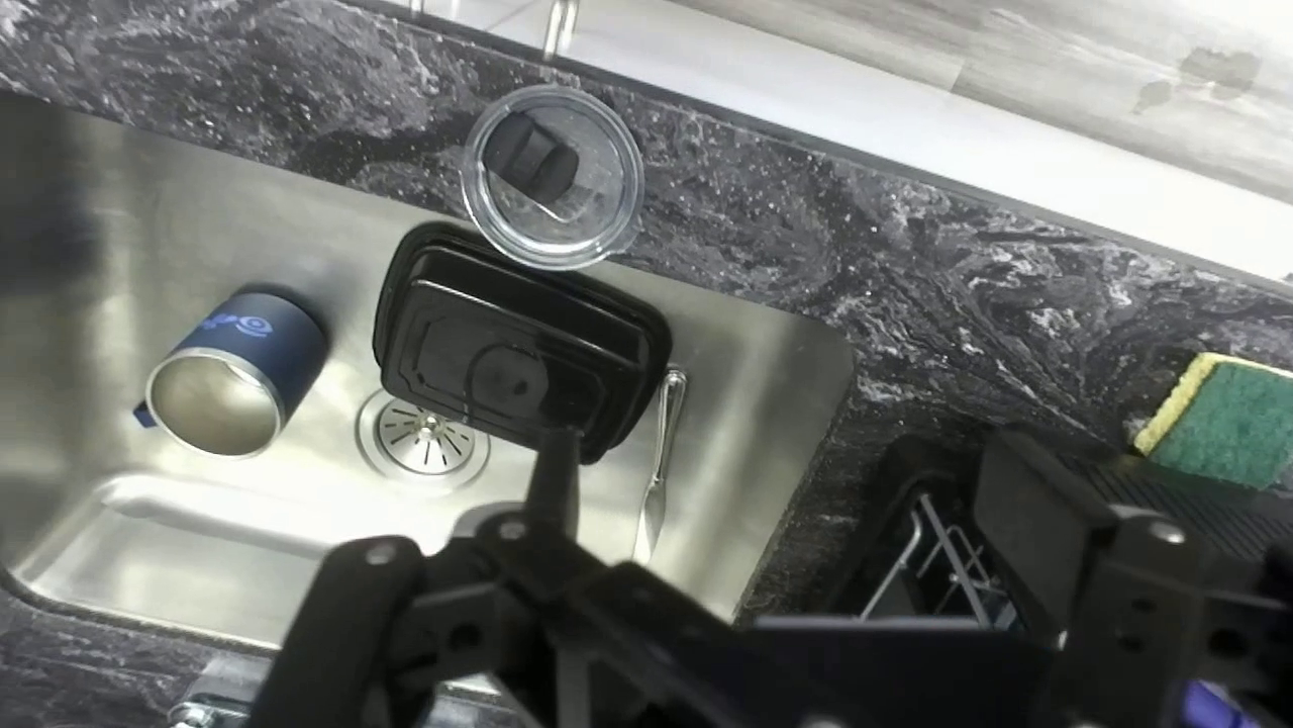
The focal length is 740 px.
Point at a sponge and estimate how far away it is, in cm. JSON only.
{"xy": [1223, 421], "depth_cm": 45.3}
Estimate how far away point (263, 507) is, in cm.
71.1
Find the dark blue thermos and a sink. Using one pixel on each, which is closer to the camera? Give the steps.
Dark blue thermos: pixel (249, 369), depth: about 51.1 cm
Sink: pixel (749, 384), depth: about 61.2 cm
Depths: 51.1 < 61.2
Closer: dark blue thermos
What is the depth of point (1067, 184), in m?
0.433
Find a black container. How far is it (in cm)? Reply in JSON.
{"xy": [515, 354], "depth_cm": 55.4}
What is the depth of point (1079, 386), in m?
0.444
